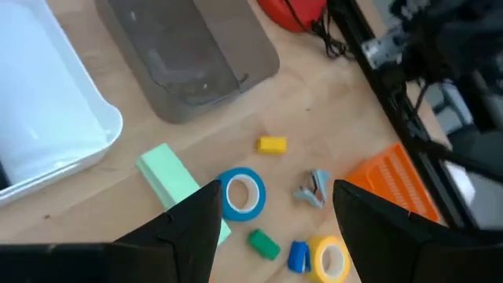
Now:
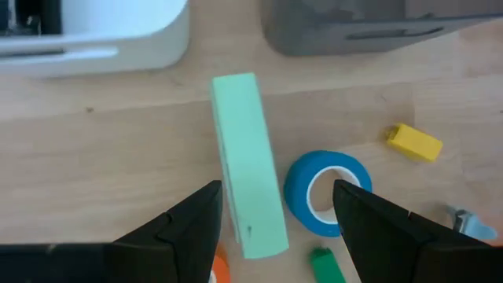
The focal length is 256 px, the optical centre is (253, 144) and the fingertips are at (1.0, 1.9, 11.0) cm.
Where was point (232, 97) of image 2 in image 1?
[159, 162]
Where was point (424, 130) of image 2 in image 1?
[276, 134]
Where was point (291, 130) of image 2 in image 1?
[202, 167]
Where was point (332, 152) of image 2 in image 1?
[231, 169]
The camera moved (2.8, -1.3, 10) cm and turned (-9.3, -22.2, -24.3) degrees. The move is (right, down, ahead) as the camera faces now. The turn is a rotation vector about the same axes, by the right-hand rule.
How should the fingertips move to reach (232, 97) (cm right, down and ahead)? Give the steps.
In image 1: (159, 162)
Lens distortion: small
Without the rotation = (159, 162) rotated by (9.3, 22.2, 24.3) degrees = (269, 103)
Parallax in x = 269 - 232 = 37 px
Pixels from centre = 269 - 253 = 16 px
Depth = (focal length · move right - pixels from centre · move ahead) / parallax = (256 · 2.8 - 16 · 10) / 37 = (716.8 - 160) / 37 = 556.8 / 37 = 15.0 cm
Right of the camera = (x - centre x) · depth / focal length = (232 - 253) · 15.0 / 256 = -1.2 cm
Down from the camera = (y - centre y) · depth / focal length = (97 - 144) · 15.0 / 256 = -2.8 cm
Offset = (right, down, depth) - fingertips = (-1.2, -2.8, 15.0) - (1.0, 1.9, 11.0) = (-2.2, -4.7, 4.0) cm
Would closing now pinch that exact spot? no
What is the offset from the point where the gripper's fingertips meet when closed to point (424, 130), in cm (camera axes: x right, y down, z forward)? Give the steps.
In image 1: (276, 134)
Lens distortion: small, but the point shifts too little to triangulate reliably
Depth ≈ 21.8 cm
Right of the camera ≈ 14.8 cm
Down from the camera ≈ -1.2 cm
Offset = (right, down, depth) - fingertips = (14.8, -1.2, 21.8) - (1.0, 1.9, 11.0) = (13.8, -3.1, 10.8) cm
Would closing now pinch that exact spot? no
